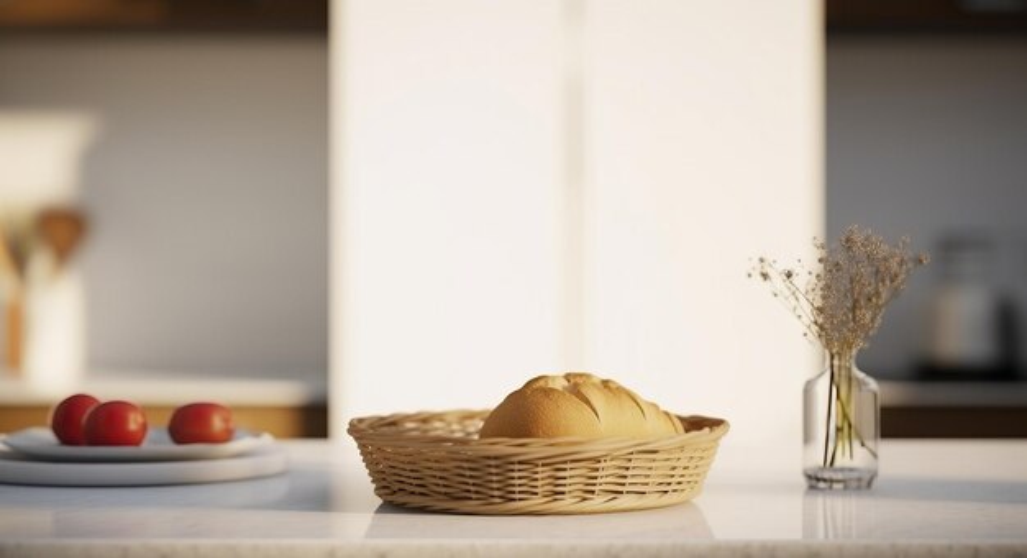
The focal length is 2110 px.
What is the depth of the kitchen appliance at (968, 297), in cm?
387.6
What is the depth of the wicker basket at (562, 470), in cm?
171.8
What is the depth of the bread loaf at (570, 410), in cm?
177.4
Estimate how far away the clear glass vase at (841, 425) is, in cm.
190.3
